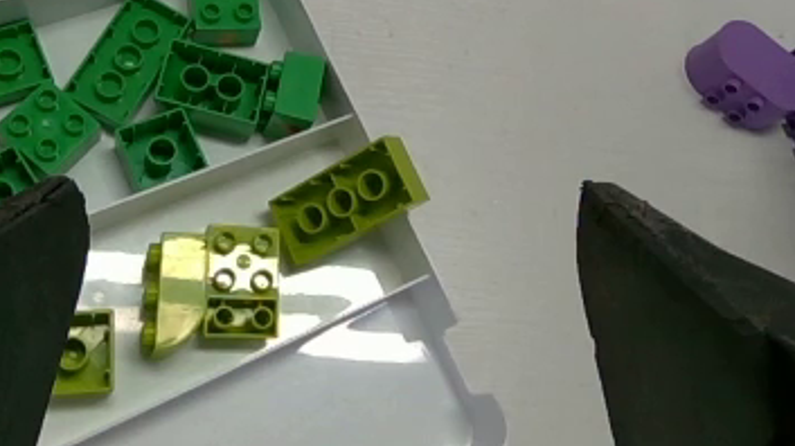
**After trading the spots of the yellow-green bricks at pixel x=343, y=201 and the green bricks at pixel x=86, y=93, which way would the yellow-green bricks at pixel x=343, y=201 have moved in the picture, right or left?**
left

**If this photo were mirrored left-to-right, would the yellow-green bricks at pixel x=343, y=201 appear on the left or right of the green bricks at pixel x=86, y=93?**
left

